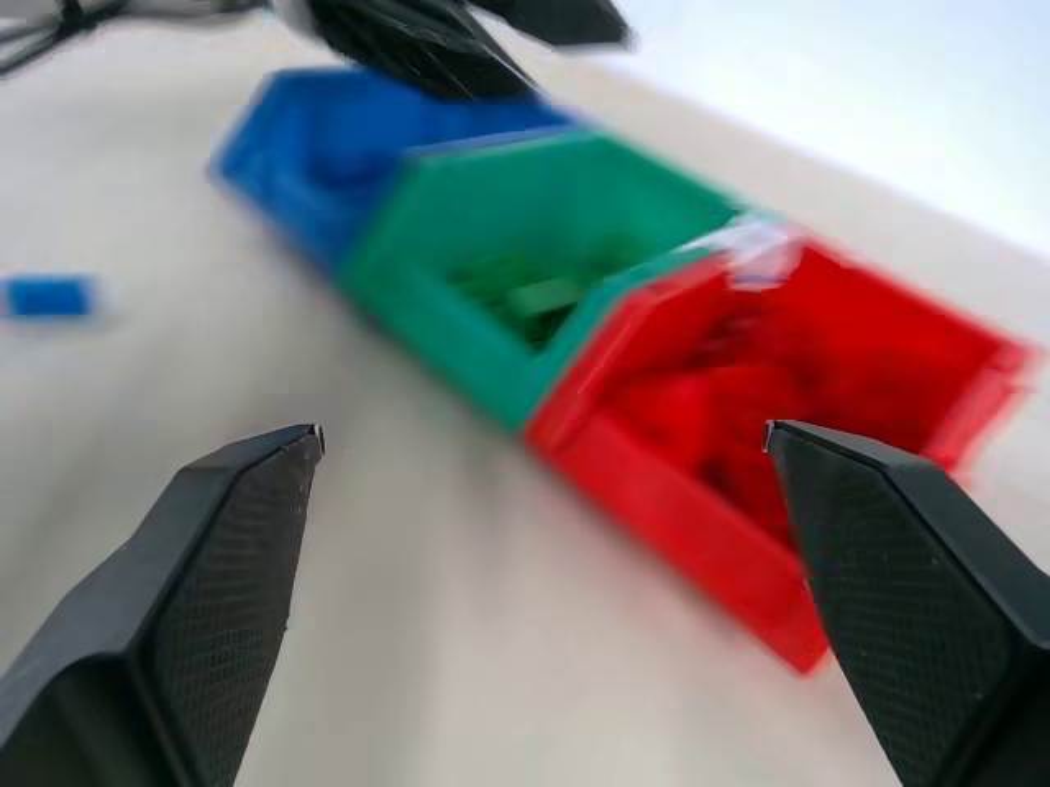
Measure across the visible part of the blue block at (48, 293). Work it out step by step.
True size ~ 1.7 cm
Edge pixels: (48, 276), (48, 317)
Size in pixels = 317 - 276 = 41 px
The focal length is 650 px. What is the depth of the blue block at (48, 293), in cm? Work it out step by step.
Distance from the camera = focal length * true size / size in pixels = 650 * 1.7 / 41 = 27.0 cm
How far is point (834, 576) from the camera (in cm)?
8.4
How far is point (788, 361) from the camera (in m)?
0.284
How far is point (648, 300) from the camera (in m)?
0.236
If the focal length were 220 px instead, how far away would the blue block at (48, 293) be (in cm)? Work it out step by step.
Distance from the camera = focal length * true size / size in pixels = 220 * 1.7 / 41 = 9.1 cm
